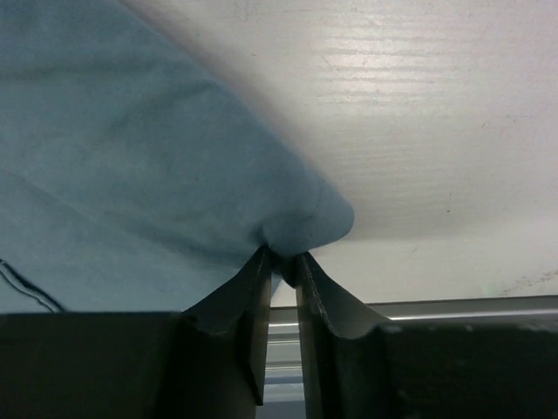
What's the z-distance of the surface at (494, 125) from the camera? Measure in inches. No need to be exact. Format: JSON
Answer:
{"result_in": 5}
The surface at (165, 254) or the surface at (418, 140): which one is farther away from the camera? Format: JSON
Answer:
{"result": "surface at (165, 254)"}
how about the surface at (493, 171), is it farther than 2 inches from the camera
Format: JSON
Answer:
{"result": true}
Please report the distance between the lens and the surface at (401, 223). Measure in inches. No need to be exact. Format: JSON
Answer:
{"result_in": 6}
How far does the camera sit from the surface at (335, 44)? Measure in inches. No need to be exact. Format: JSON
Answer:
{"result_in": 4}
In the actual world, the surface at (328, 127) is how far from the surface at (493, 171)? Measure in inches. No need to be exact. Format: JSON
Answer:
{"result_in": 3}
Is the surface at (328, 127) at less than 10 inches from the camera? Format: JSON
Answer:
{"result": true}
